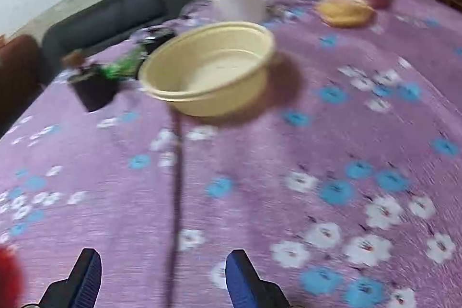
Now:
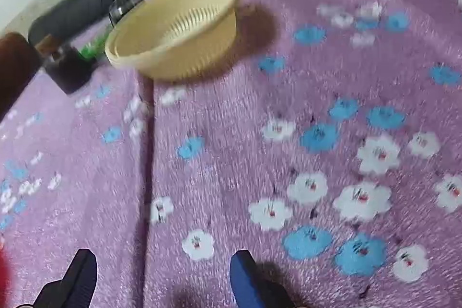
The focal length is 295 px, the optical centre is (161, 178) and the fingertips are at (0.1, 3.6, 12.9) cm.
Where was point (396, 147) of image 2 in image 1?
[398, 207]
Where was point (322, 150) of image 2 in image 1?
[337, 204]
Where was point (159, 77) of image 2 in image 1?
[190, 113]
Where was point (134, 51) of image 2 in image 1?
[170, 86]
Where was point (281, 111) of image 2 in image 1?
[303, 164]
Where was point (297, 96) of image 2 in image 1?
[318, 153]
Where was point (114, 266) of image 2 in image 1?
[144, 287]
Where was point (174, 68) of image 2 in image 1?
[206, 108]
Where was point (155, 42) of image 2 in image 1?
[189, 80]
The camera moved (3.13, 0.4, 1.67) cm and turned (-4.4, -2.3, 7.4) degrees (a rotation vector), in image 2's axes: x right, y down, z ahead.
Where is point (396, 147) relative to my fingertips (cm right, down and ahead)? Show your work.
Same point in image 1: (398, 207)
Lens distortion: too large to triangulate
Depth ~ 11.3 cm
Right of the camera ~ 11.8 cm
Down from the camera ~ -1.6 cm
From the fingertips = (right, down, depth) - fingertips = (11.8, -1.6, 11.3) - (0.1, 3.6, 12.9) = (11.7, -5.2, -1.6) cm
Between the fingers? no
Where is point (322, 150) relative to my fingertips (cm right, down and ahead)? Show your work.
Same point in image 1: (337, 204)
Lens distortion: too large to triangulate
Depth ~ 13.8 cm
Right of the camera ~ 8.4 cm
Down from the camera ~ -1.5 cm
From the fingertips = (right, down, depth) - fingertips = (8.4, -1.5, 13.8) - (0.1, 3.6, 12.9) = (8.3, -5.1, 0.9) cm
Between the fingers? no
